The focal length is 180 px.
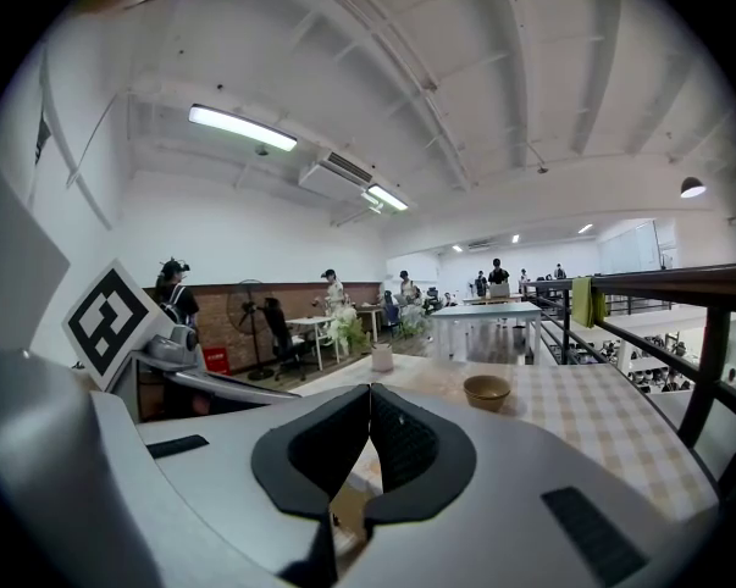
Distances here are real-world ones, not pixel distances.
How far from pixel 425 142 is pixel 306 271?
2847mm

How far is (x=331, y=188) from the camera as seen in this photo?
2540 millimetres

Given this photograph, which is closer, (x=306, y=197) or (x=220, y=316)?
(x=220, y=316)

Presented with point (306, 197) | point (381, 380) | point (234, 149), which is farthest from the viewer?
point (306, 197)

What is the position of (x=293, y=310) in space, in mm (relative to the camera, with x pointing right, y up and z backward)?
(-1222, -268, -2905)

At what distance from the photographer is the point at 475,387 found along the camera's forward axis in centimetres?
37.5

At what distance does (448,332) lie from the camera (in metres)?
2.401

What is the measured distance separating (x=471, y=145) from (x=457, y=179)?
917 mm

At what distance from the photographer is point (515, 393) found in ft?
1.056

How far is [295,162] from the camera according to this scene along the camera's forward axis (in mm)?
2271

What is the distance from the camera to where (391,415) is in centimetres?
8.3

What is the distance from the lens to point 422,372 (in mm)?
531

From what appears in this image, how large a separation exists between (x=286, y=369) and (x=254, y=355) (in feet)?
1.805

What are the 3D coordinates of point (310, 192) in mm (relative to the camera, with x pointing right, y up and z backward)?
(-1017, 1822, -2995)

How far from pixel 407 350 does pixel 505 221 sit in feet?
9.649

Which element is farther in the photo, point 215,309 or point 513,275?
point 513,275

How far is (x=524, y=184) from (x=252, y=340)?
5.186m

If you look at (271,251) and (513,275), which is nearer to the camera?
(271,251)

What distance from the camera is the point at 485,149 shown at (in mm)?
2277

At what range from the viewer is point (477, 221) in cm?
312.5

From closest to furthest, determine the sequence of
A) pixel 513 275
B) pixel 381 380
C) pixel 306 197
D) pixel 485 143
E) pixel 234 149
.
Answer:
pixel 381 380 < pixel 234 149 < pixel 485 143 < pixel 306 197 < pixel 513 275

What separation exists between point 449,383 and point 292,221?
3320 mm

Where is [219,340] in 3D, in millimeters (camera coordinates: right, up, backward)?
(-2019, -627, -2065)
